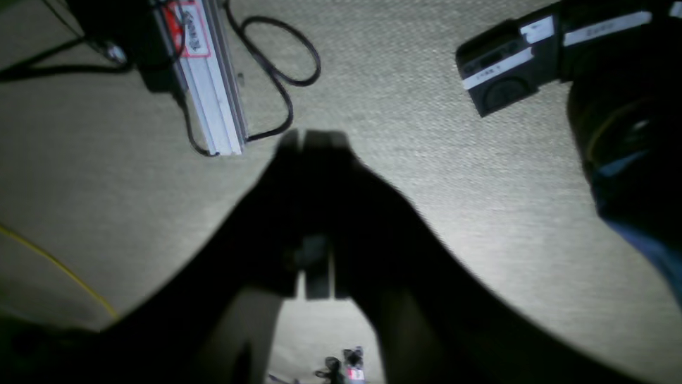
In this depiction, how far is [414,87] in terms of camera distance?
65.5 centimetres

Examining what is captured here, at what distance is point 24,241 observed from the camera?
3.160ft

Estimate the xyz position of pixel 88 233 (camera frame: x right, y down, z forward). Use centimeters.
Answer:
(-62.9, 10.2, 93.5)

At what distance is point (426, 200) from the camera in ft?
2.654

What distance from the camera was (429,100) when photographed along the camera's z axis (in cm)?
67.0

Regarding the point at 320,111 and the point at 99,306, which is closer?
the point at 320,111

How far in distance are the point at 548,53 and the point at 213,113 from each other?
0.513 meters

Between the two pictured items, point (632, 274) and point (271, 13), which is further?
point (632, 274)

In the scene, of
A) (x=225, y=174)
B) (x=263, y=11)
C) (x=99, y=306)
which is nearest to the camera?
(x=263, y=11)

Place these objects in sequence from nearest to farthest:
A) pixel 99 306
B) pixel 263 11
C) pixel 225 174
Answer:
pixel 263 11 → pixel 225 174 → pixel 99 306

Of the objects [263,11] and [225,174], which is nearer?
[263,11]

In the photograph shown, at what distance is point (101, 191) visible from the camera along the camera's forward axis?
851 millimetres

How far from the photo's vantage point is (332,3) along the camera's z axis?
1.879 feet

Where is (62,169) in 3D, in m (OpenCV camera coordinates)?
(-0.608, -0.049, 0.815)

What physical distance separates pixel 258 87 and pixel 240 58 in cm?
5.5

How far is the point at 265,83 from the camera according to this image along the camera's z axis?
658mm

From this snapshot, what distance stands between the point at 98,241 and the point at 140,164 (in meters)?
0.310

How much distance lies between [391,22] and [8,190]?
0.916 m

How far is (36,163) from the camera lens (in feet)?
2.642

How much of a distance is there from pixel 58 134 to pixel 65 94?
0.339 feet

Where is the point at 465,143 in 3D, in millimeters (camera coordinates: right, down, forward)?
(229, -89, 722)

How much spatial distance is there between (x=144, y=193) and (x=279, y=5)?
1.731ft

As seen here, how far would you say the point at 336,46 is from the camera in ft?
2.012
